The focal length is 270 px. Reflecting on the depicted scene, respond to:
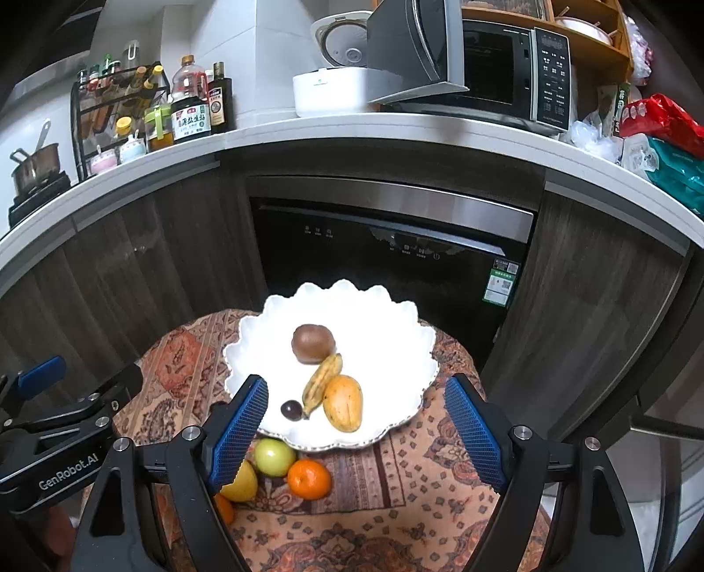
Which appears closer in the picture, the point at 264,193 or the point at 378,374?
the point at 378,374

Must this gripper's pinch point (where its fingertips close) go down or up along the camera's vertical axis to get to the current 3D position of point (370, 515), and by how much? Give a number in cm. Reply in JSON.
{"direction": "down", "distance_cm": 19.5}

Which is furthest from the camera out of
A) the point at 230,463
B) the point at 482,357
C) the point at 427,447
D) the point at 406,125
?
the point at 482,357

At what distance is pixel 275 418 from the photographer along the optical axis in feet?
1.034

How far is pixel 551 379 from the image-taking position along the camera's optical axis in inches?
17.86

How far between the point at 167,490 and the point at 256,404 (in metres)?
0.308

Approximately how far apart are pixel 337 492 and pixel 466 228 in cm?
41.3

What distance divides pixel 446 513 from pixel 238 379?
0.999 ft

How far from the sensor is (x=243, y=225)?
25.15 inches

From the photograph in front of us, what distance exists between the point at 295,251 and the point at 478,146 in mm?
446

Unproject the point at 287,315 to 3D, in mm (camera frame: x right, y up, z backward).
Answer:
(-109, -20, -434)

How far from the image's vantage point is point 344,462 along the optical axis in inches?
11.25

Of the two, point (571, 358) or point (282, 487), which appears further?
point (571, 358)

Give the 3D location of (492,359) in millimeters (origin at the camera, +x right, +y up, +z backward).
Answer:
(288, -117, -508)

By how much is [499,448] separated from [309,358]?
34.7 cm

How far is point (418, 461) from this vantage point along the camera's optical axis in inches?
11.04

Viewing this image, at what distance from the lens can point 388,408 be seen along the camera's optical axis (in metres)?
0.327

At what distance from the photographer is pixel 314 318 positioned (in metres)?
0.445

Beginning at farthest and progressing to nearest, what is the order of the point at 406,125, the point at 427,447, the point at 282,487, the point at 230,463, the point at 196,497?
the point at 406,125 > the point at 427,447 > the point at 282,487 > the point at 230,463 > the point at 196,497

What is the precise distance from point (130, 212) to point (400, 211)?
20.08 inches

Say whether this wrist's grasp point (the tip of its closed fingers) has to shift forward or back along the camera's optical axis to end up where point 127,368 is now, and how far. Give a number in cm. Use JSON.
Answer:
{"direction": "back", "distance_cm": 2.0}

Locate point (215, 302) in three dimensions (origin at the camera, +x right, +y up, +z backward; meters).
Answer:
(-0.362, 0.001, -0.642)

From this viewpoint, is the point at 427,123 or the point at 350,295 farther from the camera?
the point at 350,295

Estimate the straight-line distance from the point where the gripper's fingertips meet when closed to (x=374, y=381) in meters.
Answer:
0.256

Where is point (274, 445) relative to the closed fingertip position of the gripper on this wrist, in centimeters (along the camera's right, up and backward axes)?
(-8.9, -12.1, -13.3)

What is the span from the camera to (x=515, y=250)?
368mm

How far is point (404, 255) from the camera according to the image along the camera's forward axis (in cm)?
48.1
